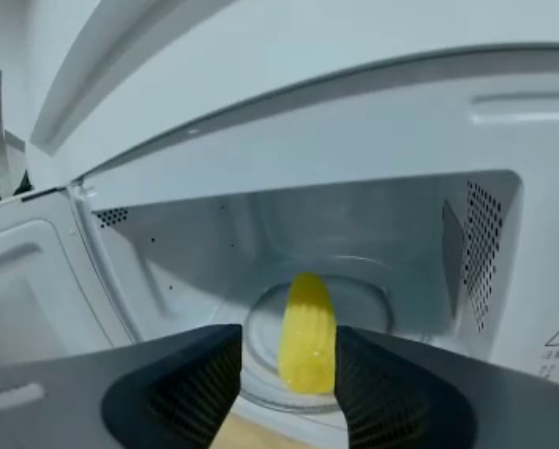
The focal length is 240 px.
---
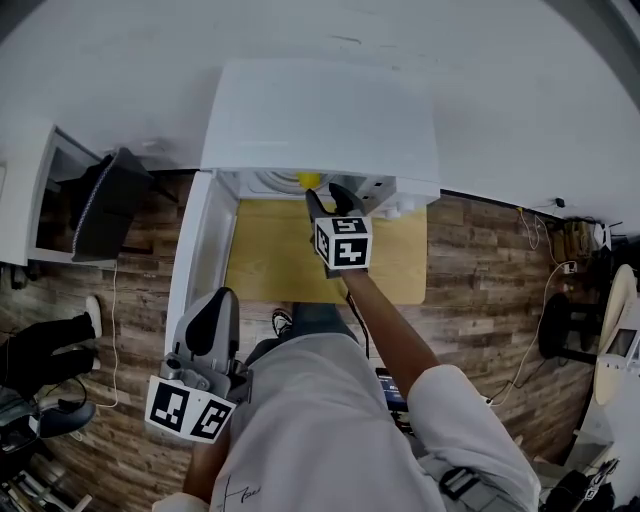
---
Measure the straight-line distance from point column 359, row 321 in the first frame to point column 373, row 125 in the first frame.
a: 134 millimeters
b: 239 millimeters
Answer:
b
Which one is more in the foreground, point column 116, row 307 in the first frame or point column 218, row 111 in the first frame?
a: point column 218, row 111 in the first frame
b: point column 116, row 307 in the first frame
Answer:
a
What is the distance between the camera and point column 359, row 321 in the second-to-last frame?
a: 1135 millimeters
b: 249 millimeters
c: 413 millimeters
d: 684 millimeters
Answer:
b
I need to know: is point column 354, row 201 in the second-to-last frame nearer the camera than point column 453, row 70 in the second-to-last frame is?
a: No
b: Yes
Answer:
a
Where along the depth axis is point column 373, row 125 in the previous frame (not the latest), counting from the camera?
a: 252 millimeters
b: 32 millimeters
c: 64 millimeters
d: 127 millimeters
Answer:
c
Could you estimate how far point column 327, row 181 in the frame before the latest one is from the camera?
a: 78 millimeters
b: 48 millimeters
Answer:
a
